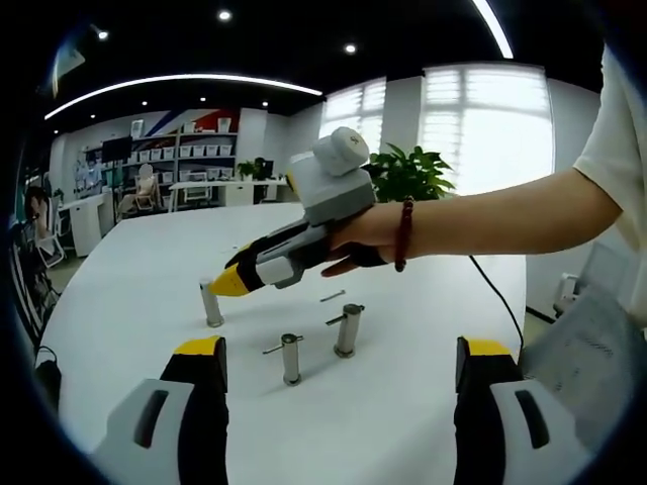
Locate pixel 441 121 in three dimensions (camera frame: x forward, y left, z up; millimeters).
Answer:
(2132, -1298, 1574)

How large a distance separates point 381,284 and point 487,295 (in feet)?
0.82

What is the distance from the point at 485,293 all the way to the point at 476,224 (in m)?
0.34

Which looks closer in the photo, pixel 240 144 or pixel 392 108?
pixel 392 108

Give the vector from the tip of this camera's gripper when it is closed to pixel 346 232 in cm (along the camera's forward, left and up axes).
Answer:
(6.9, -0.4, 7.0)

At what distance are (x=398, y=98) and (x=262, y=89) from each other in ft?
11.21

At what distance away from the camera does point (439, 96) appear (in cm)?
204.8

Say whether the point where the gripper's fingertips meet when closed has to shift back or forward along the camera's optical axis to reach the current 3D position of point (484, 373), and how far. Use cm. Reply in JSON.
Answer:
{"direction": "back", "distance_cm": 5.5}

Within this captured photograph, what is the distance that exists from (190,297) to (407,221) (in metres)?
0.33

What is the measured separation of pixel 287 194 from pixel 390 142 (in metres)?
2.00

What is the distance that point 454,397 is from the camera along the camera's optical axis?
0.527 feet

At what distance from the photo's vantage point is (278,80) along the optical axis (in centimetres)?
304.5

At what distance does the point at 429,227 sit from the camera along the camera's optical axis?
16.4 centimetres

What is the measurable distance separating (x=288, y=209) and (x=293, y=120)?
200.09 inches

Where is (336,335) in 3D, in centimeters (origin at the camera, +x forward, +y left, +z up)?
(25.5, 0.2, -11.3)

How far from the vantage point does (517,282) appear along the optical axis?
454 mm

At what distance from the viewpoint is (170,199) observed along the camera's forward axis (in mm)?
2214

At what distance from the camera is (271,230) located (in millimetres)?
650

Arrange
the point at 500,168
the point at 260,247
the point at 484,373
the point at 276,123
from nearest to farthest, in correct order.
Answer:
the point at 484,373, the point at 260,247, the point at 500,168, the point at 276,123

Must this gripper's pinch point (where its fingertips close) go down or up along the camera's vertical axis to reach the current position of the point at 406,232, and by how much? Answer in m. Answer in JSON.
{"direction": "up", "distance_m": 0.070}

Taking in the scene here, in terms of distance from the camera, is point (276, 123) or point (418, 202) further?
point (276, 123)

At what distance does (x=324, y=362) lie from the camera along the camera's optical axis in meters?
0.21

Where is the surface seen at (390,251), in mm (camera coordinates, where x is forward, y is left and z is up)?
(195, -49, -4)

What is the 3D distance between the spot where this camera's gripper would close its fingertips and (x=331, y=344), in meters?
0.14

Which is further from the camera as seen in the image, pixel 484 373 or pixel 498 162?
pixel 498 162

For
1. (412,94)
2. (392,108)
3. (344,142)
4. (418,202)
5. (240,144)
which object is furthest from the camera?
(240,144)

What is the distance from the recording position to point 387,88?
260.0cm
